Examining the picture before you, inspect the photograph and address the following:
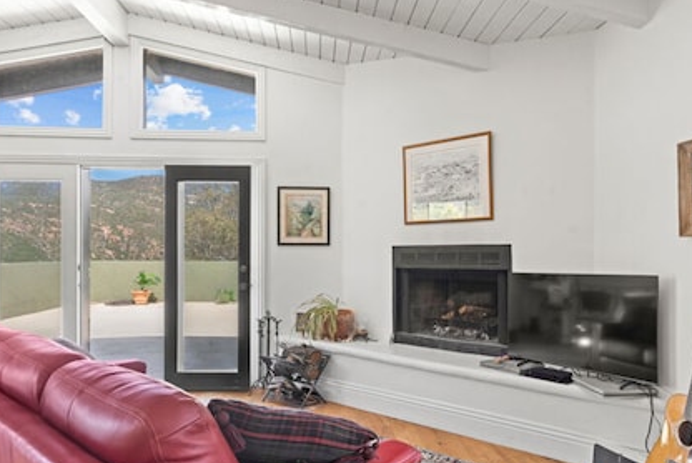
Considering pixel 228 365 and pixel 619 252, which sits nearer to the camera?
pixel 619 252

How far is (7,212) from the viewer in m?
4.63

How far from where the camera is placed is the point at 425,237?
4050mm

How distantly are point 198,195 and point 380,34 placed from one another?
6.73 ft

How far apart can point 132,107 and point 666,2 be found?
4.02m

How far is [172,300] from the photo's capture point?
4489 millimetres

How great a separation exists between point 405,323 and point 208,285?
172cm

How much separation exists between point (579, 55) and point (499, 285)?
1.59m

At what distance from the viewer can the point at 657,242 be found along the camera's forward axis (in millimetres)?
2750

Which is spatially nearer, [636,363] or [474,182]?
[636,363]

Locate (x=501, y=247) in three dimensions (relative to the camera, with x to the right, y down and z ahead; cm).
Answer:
(109, 11, 363)

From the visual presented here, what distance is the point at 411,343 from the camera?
404cm

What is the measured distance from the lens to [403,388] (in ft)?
12.1

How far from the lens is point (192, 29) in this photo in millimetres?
4666

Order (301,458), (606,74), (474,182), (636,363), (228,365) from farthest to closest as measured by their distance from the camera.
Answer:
(228,365), (474,182), (606,74), (636,363), (301,458)

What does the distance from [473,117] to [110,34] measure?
300 cm

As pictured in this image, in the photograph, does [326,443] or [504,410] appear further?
[504,410]

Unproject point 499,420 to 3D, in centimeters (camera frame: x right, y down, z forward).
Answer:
(95, 117, 316)

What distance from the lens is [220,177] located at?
461 cm

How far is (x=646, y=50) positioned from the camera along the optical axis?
9.44 ft

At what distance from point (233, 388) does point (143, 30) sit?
10.4 feet

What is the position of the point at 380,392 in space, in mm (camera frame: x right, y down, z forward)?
(255, 1185, 3808)

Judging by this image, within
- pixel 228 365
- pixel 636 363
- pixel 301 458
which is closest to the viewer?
pixel 301 458
